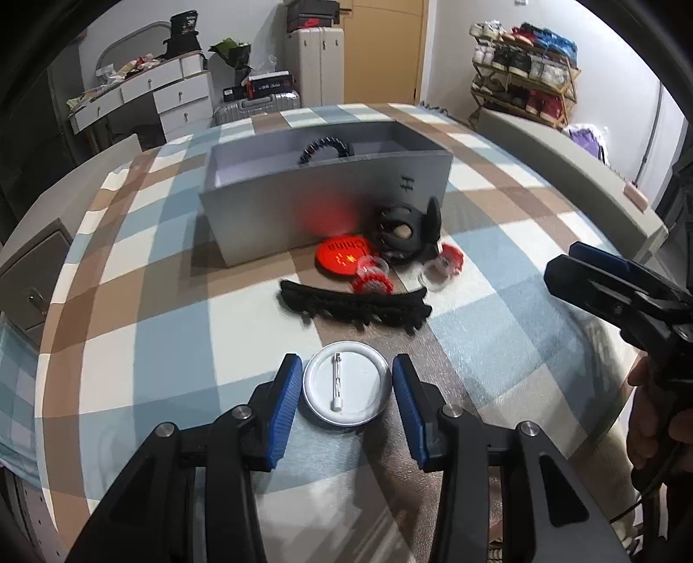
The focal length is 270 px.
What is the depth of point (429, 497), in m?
0.095
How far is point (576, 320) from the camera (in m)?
0.155
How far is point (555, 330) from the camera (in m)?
0.151
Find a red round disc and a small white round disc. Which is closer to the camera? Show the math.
Red round disc: at (338, 255), depth ≈ 17.9 cm
Small white round disc: at (364, 370), depth ≈ 12.5 cm
Comparison: 12.5 < 17.9
Closer: small white round disc
